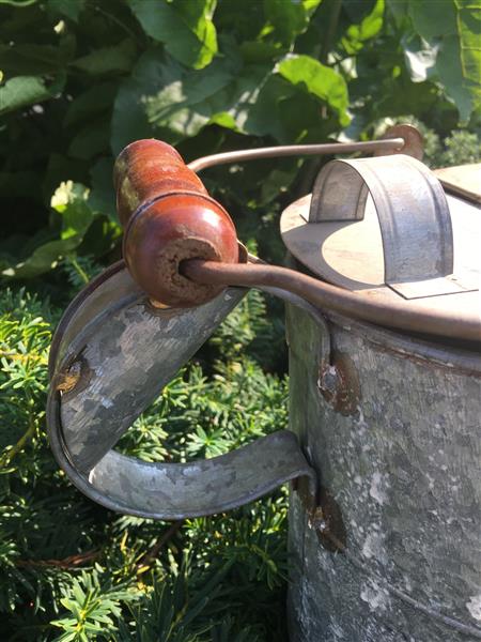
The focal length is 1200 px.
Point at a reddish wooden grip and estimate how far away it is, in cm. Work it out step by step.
Pixel: (169, 223)
Opposite edges: (139, 141), (197, 304)
Span in the image = sqrt((197 - 139)^2 + (304 - 141)^2) = 173 px
Actual span: about 4.9 cm
Distance from the camera = focal length * actual span / span in the image = 1200 * 4.9 / 173 = 34.0 cm
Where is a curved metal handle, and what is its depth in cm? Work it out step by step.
Pixel: (126, 383)
Opposite edges: (71, 306), (227, 507)
Span in the image = sqrt((227 - 71)^2 + (507 - 306)^2) = 254 px
Actual span: about 8.4 cm
Distance from the camera = focal length * actual span / span in the image = 1200 * 8.4 / 254 = 39.7 cm
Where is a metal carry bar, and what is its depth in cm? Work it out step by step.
Pixel: (298, 151)
Opposite edges: (187, 166), (405, 142)
Span in the image = sqrt((405 - 187)^2 + (166 - 142)^2) = 219 px
Actual span: about 8.6 cm
Distance from the camera = focal length * actual span / span in the image = 1200 * 8.6 / 219 = 47.1 cm
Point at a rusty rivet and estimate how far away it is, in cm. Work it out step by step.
Pixel: (340, 384)
Opposite edges: (334, 352), (346, 415)
Span in the image = sqrt((346 - 334)^2 + (415 - 352)^2) = 64 px
Actual span: about 2.1 cm
Distance from the camera = focal length * actual span / span in the image = 1200 * 2.1 / 64 = 39.4 cm
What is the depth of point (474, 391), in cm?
35.4
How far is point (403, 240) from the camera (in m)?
0.36
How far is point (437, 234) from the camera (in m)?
0.36
